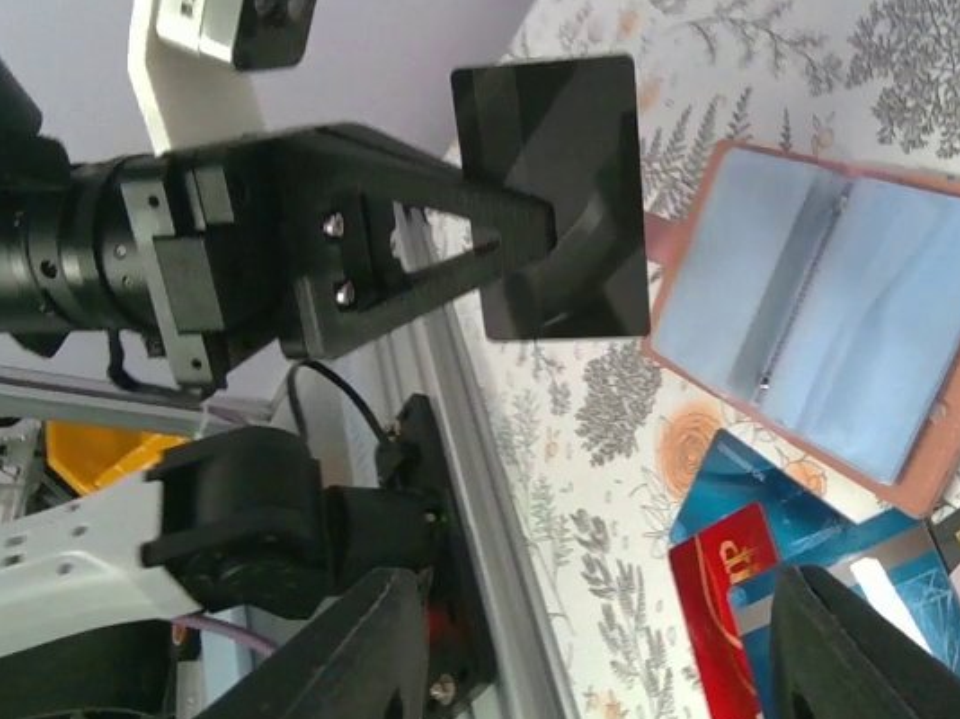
Question: Suppose the image is rotated 180 degrees. Which of the blue VIP card at (881, 556) or the black card at (547, 137) would end up nearer the bottom edge?
Answer: the black card

Question: Reading the objects left to right like words in a sentence, does the blue VIP card at (881, 556) come before or after the black card at (547, 137)?
Answer: after

Question: With the camera looking straight north, which compass direction, east or west, leads from the blue VIP card at (881, 556) toward the black card at (547, 137)?
Answer: west

